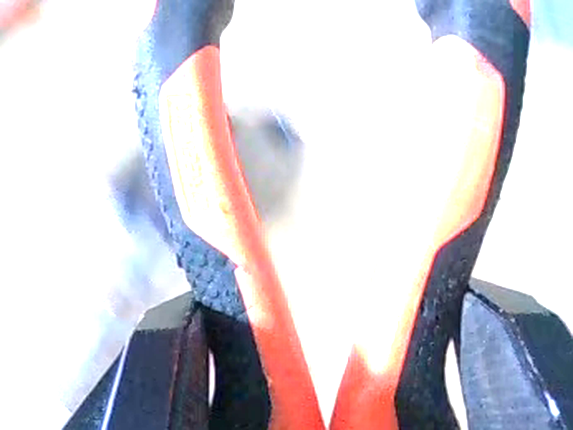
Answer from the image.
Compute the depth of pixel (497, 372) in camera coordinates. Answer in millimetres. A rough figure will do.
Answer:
80
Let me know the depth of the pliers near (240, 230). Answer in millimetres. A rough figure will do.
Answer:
85
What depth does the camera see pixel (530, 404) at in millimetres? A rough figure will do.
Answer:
70
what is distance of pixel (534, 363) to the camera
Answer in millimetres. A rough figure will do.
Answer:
72
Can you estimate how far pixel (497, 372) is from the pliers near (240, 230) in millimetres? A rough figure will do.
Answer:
37
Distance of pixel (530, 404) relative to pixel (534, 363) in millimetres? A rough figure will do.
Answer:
5
